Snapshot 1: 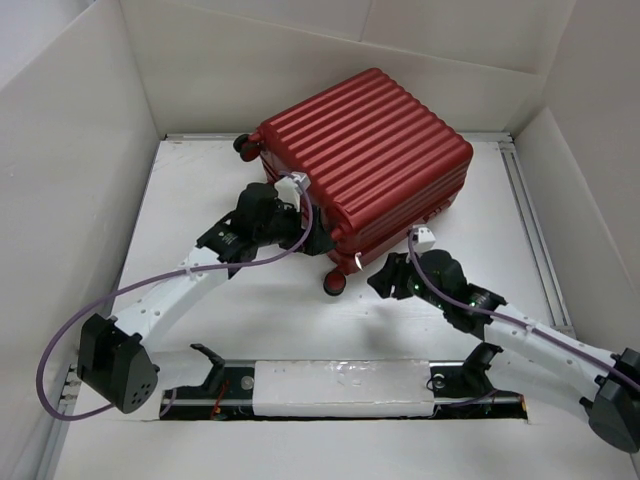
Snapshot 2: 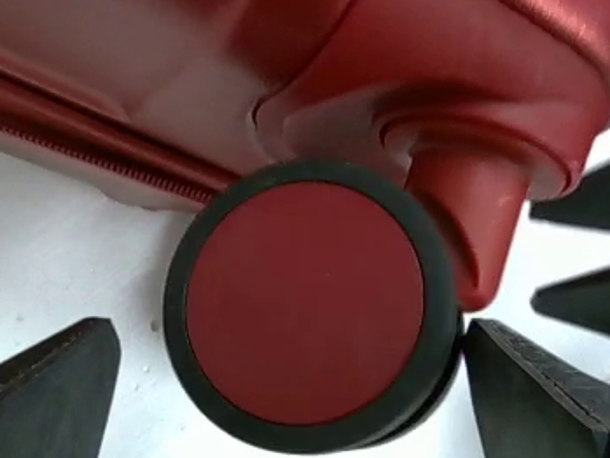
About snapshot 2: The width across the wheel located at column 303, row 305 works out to six centimetres.
